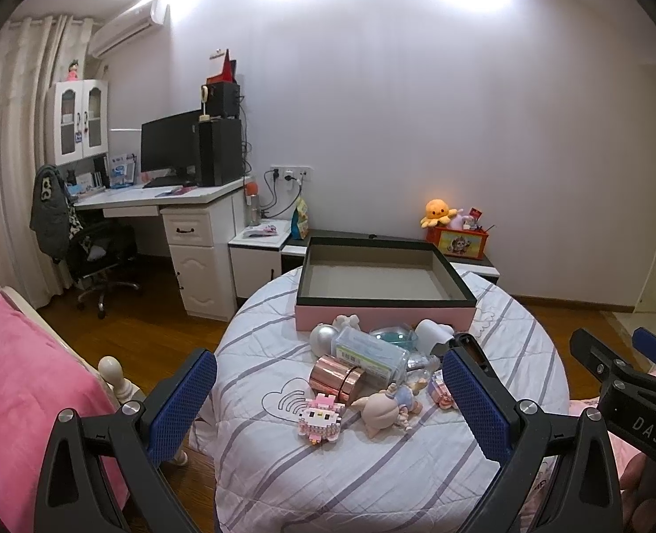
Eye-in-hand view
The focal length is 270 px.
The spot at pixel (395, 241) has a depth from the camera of 59 cm.
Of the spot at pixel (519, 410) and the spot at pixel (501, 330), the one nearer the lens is the spot at pixel (519, 410).
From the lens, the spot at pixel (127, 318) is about 139 cm away.
